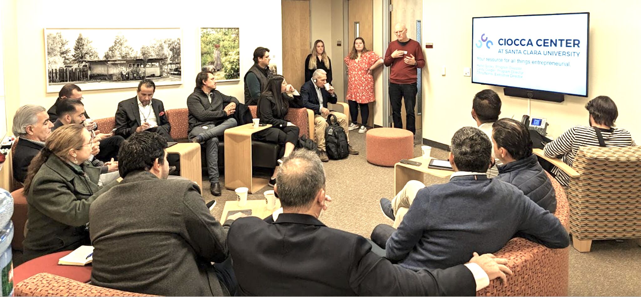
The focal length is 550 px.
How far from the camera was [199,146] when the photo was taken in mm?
5652

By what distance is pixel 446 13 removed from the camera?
7391 mm

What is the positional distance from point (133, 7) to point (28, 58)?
1.30m

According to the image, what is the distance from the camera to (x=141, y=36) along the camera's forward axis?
657cm

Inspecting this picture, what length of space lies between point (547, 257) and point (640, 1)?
3.74 meters

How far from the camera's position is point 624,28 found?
17.0 ft

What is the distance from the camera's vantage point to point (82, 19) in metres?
6.16

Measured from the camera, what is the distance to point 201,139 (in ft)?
20.1

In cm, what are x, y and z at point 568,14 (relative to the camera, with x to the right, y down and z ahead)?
(250, -135, 557)

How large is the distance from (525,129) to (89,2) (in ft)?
16.7

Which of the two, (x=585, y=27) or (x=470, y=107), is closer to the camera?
(x=585, y=27)

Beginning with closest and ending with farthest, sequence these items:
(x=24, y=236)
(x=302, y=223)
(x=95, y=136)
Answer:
(x=302, y=223) → (x=24, y=236) → (x=95, y=136)

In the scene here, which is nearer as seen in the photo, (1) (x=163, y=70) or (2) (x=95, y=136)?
(2) (x=95, y=136)

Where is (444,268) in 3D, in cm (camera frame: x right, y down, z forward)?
(52, 51, 232)

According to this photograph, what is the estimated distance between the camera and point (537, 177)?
2947 mm

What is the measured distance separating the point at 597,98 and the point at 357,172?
3.06 meters

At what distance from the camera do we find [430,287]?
2.05 m

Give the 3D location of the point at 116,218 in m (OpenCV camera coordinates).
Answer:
(-0.86, 0.29, 2.32)

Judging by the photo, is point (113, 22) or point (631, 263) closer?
point (631, 263)

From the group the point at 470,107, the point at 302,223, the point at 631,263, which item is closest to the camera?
the point at 302,223

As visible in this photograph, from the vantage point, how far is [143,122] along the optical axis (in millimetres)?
5996

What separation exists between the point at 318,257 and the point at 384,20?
283 inches

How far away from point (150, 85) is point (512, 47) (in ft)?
13.3
